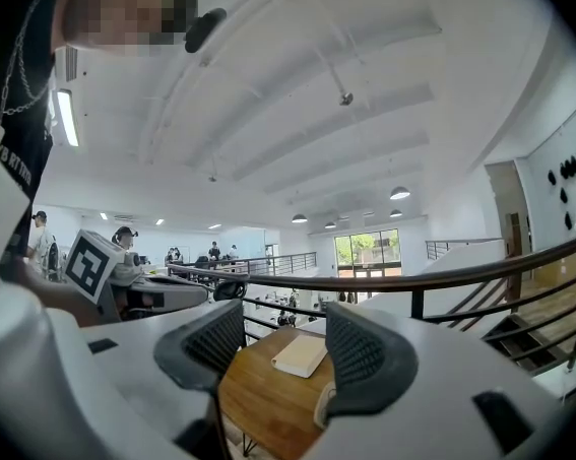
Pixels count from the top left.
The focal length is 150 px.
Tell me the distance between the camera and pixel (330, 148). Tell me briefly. Roughly 3.61 m from the viewpoint.
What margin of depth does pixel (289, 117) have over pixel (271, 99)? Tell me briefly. 0.61 m more distance.
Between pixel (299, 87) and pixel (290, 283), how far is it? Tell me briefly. About 2.53 m.
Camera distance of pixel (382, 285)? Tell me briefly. 0.69 m from the camera.
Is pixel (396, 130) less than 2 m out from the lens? No.
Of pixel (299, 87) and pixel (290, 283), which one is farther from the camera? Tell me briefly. Pixel (299, 87), by depth.
